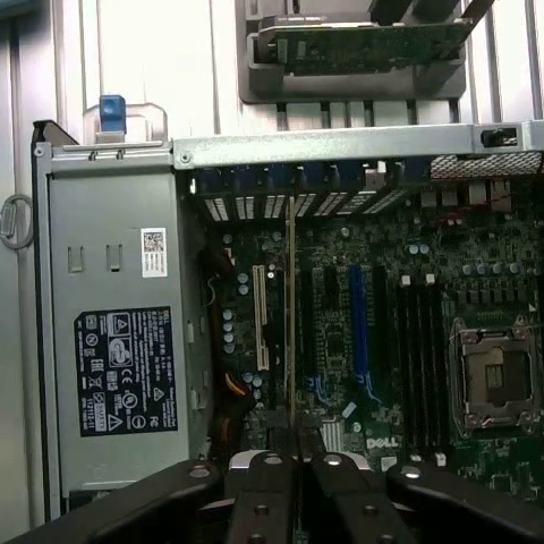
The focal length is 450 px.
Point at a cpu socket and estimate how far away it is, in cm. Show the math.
Pixel: (495, 376)
Edges: (492, 329), (498, 426)
Apparent size = √((498 − 492)² + (426 − 329)²) = 97 px
Physical size ≈ 8.2 cm
Depth = focal length × physical size / apparent size = 450 × 8.2 / 97 = 38.0 cm
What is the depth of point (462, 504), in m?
0.085
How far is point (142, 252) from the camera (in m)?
0.232
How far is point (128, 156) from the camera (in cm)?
23.0
